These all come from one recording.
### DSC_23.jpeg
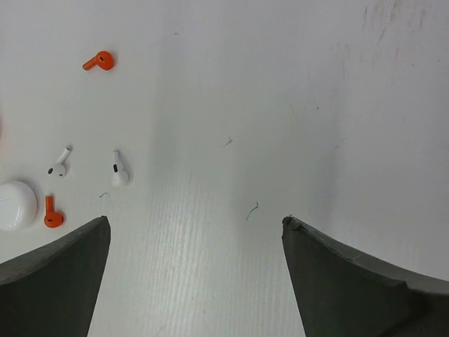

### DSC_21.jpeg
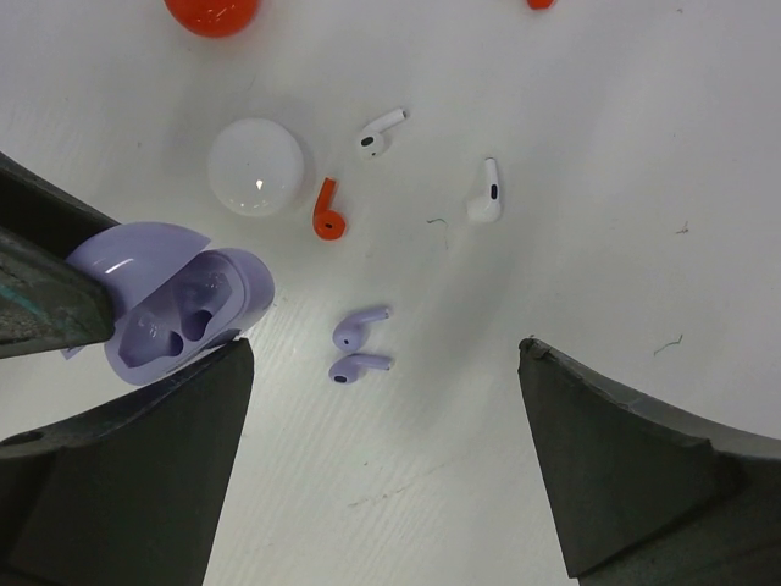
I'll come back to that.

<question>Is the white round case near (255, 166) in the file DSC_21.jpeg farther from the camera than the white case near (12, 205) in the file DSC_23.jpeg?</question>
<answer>no</answer>
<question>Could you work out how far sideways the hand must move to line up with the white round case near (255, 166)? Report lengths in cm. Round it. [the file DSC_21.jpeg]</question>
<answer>left 6cm</answer>
